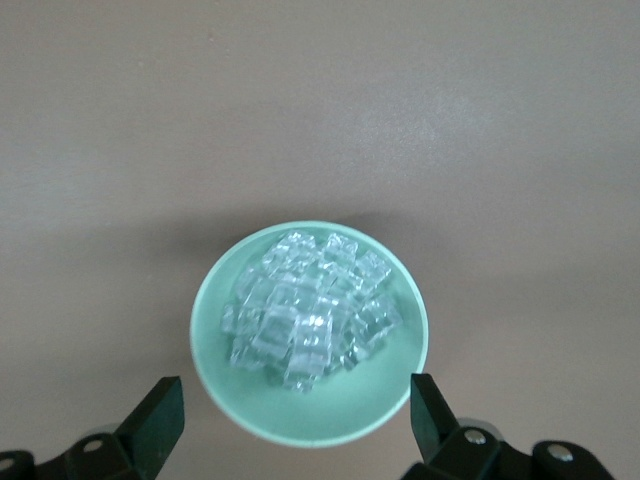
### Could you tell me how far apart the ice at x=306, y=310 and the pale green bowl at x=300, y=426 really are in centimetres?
~7.3 centimeters.

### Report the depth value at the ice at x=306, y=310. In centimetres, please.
~25.8 centimeters.

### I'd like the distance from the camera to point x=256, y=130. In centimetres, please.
~25.7 centimeters.

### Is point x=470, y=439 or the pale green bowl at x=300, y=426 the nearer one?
Point x=470, y=439.

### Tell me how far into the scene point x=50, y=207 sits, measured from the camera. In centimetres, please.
~26.8 centimeters.

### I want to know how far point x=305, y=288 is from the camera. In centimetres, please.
~25.5 centimeters.

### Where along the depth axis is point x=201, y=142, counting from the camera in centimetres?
~25.9 centimeters.

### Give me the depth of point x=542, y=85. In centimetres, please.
~24.8 centimeters.

